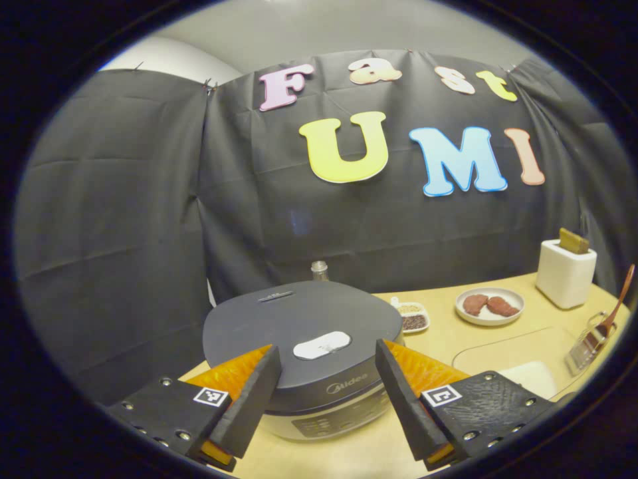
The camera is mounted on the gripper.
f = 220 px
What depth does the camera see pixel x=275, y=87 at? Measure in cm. 79.5 cm
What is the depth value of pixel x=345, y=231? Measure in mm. 768 mm
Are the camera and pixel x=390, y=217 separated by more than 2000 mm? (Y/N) N
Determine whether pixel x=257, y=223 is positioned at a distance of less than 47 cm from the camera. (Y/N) N
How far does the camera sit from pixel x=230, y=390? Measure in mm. 75 mm
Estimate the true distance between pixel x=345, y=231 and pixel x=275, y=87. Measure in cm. 90.0 cm
